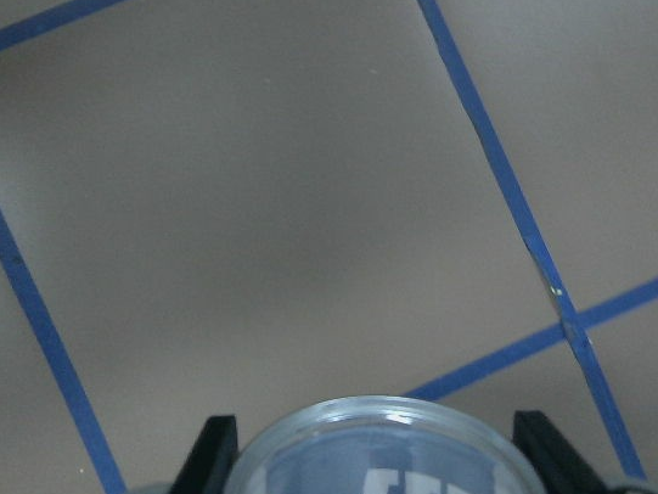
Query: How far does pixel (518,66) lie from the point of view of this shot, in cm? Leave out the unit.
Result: 28.9
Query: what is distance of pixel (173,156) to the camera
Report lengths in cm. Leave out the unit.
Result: 27.5
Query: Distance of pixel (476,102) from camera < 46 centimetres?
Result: yes
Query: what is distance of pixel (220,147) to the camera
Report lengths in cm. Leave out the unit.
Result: 27.7
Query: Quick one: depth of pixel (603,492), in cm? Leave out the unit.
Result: 11.1
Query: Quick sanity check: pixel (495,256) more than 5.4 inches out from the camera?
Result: yes
